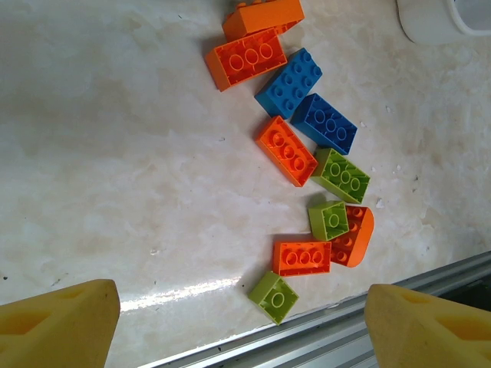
<question>How far must the end effector move forward until its tips are level with the aluminium rail near (345, 330)? Tell me briefly.</question>
<answer>Approximately 16.4 centimetres.</answer>
<question>Would you say the aluminium rail near (345, 330) is left or right of the gripper? Tell me briefly.</question>
<answer>Right, no doubt.</answer>
<question>Based on the wrist camera, what up or down move of the end effector aligns it with the aluminium rail near (345, 330)? Answer in a sentence.</question>
<answer>Go 22.2 centimetres down.</answer>
